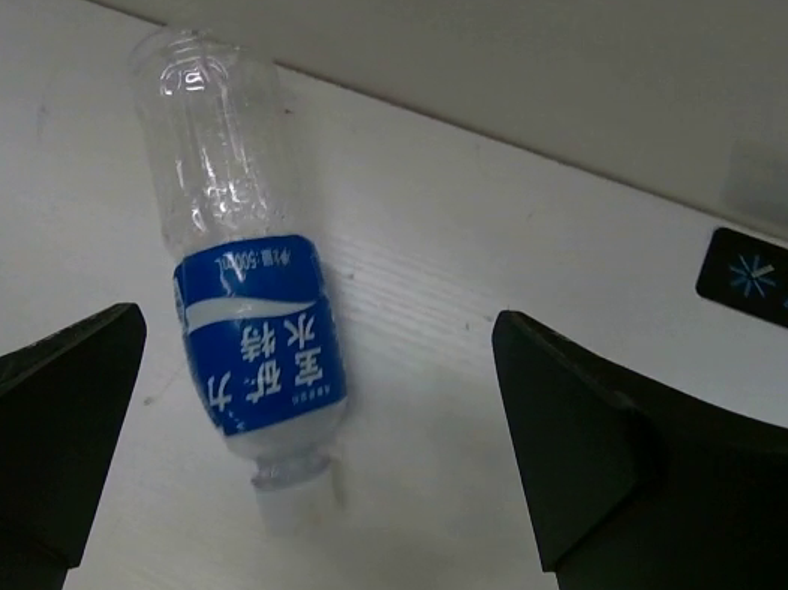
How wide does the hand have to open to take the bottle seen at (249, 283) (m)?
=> 0.057 metres
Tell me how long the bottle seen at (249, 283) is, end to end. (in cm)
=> 20.5 centimetres
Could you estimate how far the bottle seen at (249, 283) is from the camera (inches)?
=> 8.4 inches
